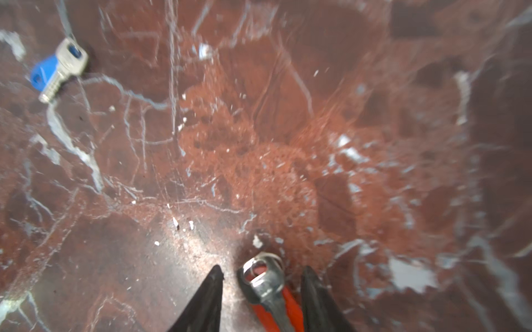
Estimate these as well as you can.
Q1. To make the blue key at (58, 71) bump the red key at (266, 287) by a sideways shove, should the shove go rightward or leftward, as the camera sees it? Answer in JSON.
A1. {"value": "rightward"}

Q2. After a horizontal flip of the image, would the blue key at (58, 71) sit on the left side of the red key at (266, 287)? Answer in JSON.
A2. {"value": "no"}

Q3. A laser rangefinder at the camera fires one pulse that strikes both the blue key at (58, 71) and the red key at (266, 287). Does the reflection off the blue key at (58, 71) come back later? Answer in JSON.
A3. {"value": "yes"}

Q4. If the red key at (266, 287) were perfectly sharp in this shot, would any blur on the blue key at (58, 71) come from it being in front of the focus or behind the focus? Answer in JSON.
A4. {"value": "behind the focus"}

